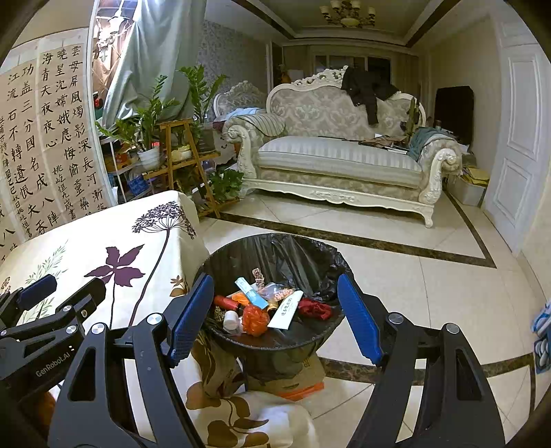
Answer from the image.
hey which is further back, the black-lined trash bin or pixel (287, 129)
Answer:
pixel (287, 129)
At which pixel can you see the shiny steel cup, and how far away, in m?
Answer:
Shiny steel cup not visible.
